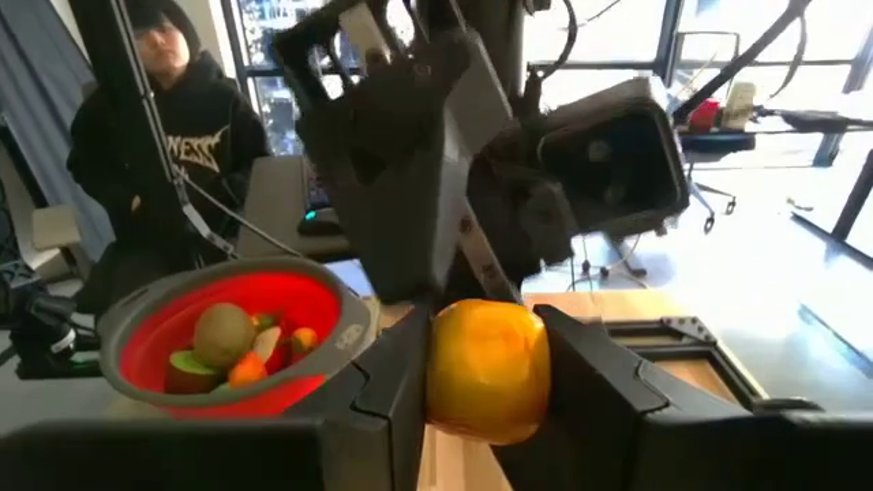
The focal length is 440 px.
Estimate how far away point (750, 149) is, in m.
2.65
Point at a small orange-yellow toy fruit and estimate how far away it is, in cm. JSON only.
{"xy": [489, 368], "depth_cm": 8.3}
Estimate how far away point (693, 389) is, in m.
0.07
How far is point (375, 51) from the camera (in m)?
0.13
